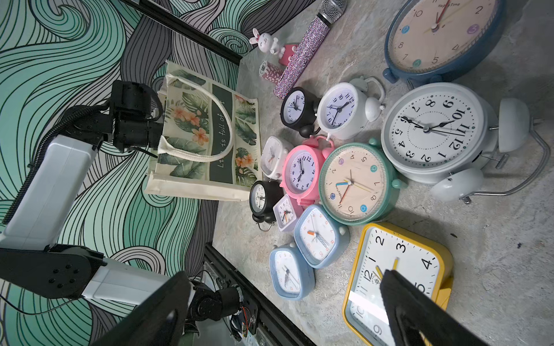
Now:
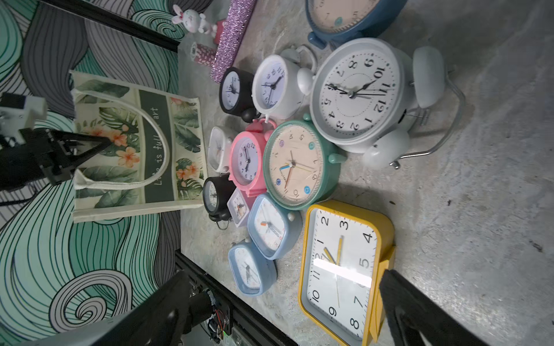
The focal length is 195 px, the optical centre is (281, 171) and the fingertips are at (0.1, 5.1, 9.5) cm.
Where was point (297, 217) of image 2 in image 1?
[347, 232]
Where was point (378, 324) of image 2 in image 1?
out of view
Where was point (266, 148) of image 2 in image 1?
[325, 163]
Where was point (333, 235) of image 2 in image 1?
[388, 255]
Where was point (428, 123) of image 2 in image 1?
[504, 167]
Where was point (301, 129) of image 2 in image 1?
[364, 152]
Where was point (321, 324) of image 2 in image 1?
[366, 339]
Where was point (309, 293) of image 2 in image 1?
[353, 307]
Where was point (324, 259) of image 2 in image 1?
[374, 277]
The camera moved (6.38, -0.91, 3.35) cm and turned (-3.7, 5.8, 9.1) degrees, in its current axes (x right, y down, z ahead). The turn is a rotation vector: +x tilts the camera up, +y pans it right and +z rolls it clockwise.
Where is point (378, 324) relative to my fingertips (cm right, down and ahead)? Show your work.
Same point in image 1: out of view, so can't triangulate
Depth by eye ≈ 21.3 cm
Right of the camera ≈ 10.6 cm
Down from the camera ≈ 15.7 cm
From the fingertips = (right, down, depth) - fingertips = (10.6, 15.7, 21.3) - (0.1, 5.1, 9.5) = (10.5, 10.6, 11.8) cm
Between the fingers? no
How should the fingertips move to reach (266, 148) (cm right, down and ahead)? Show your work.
Same point in image 1: (325, 163)
Lens distortion: small
Corrected for the turn = (325, 163) rotated by (3.7, -5.8, -9.1) degrees = (302, 145)
Disparity in x = 302 - 266 = 36 px
Pixels from centre = 302 - 281 = 21 px
Depth = (focal length × move right - pixels from centre × move ahead) / disparity = (195 × 6.38 - 21 × 3.35) / 36 = (1244.1 - 70.35) / 36 = 1173.75 / 36 = 32.6 cm
Right of the camera ≈ -2.5 cm
Down from the camera ≈ -3.5 cm
From the fingertips = (right, down, depth) - fingertips = (-2.5, -3.5, 32.6) - (0.1, 5.1, 9.5) = (-2.6, -8.6, 23.1) cm
Between the fingers? no
